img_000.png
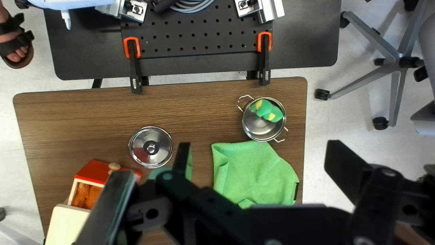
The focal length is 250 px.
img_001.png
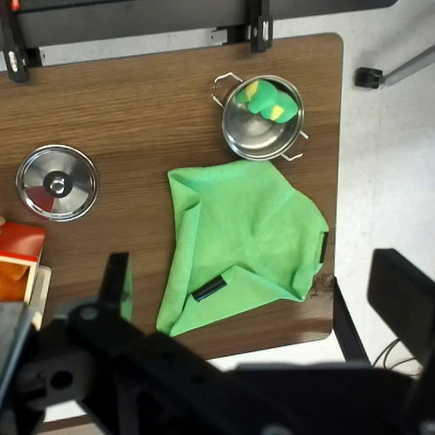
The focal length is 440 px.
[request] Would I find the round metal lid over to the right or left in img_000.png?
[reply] left
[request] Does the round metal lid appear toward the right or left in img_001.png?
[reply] left
